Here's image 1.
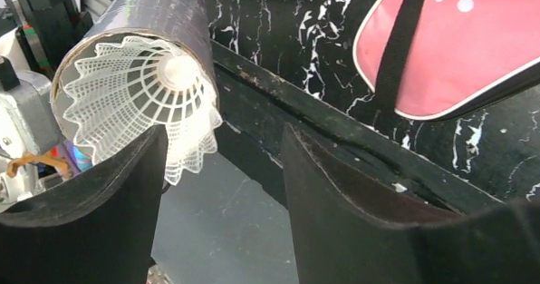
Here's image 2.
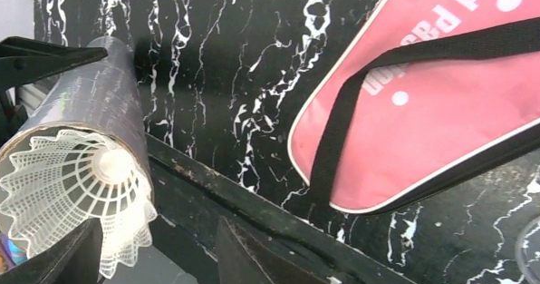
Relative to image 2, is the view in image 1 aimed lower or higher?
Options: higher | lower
lower
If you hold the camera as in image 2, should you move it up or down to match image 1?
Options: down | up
down
